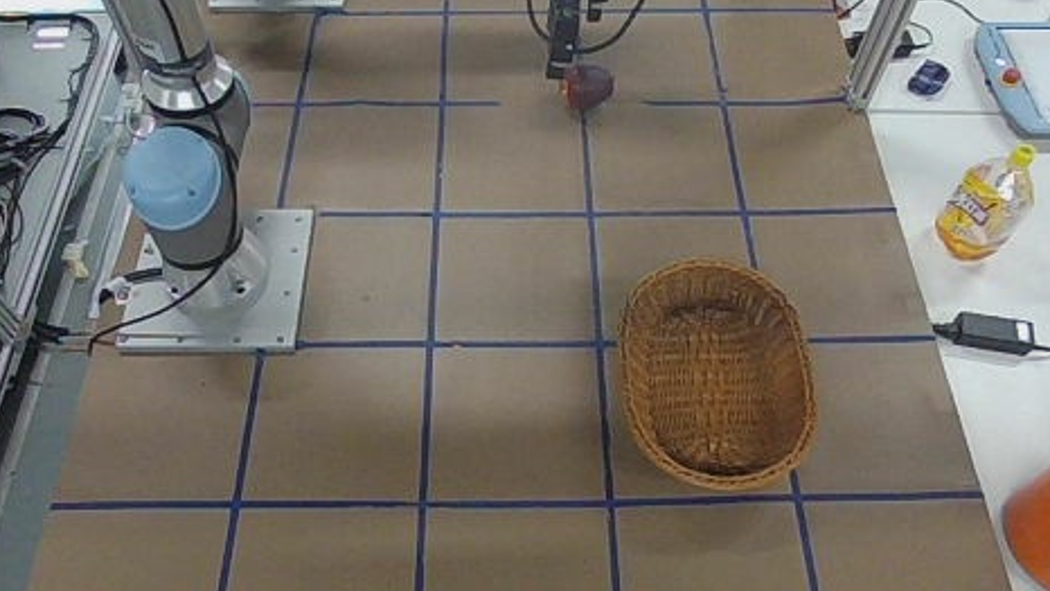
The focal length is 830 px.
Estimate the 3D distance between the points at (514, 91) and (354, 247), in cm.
41.6
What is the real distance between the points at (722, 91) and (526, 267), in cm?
50.8
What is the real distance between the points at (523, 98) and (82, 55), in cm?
171.0
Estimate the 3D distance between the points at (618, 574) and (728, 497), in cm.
17.5
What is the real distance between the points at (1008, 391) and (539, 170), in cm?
78.2
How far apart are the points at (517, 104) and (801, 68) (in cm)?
50.5
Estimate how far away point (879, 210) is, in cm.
129.6
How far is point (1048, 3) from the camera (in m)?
1.657
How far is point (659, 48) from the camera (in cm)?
149.1
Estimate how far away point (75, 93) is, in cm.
239.3
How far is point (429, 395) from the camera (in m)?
1.138
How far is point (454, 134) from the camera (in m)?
1.384
